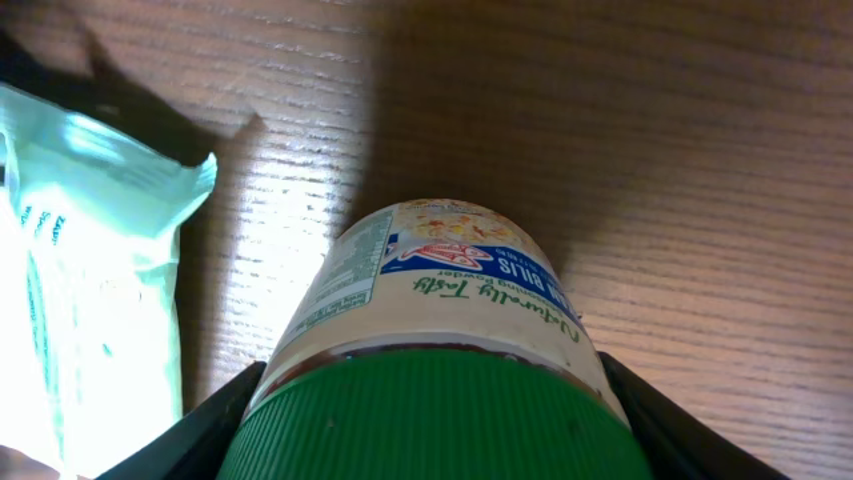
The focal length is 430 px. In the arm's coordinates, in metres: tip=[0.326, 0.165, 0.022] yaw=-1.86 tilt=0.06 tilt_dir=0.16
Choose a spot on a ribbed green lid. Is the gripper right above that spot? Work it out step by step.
Ribbed green lid: pixel (407, 414)
Spot straight below the gripper: (425, 316)
Gap right in the image ≈ -0.001 m
Gap up in the image ≈ 0.028 m (measured in the arm's xy plane; from this camera angle, the point appears below the landing spot)
Image right, in the arm's axes = (cos(yaw), sin(yaw)) = (cos(-1.86), sin(-1.86)) = (-0.285, -0.958)
Image up, in the arm's axes = (-sin(yaw), cos(yaw)) = (0.958, -0.285)
Move = gap right · image right + gap up · image up = -0.001 · (-0.285, -0.958) + 0.028 · (0.958, -0.285) = (0.027, -0.007) m
Target = tip + move = (0.326, 0.165) + (0.027, -0.007) = (0.353, 0.158) m
Distance to move = √(0.027² + (-0.007)²) = 0.028 m
Lined up (within 0.02 m)? 0.028 ≥ 0.02, so no
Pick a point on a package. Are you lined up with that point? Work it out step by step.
Package: pixel (101, 195)
Spot straight below the gripper: (425, 316)
Gap right in the image ≈ -0.067 m
Gap up in the image ≈ 0.043 m
Image right, in the arm's axes = (cos(yaw), sin(yaw)) = (cos(-1.86), sin(-1.86)) = (-0.285, -0.958)
Image up, in the arm's axes = (-sin(yaw), cos(yaw)) = (0.958, -0.285)
Move = gap right · image right + gap up · image up = -0.067 · (-0.285, -0.958) + 0.043 · (0.958, -0.285) = (0.060, 0.052) m
Target = tip + move = (0.326, 0.165) + (0.060, 0.052) = (0.386, 0.217) m
Distance to move = √(0.060² + 0.052²) = 0.079 m
Lined up (within 0.02 m)? 0.079 ≥ 0.02, so no
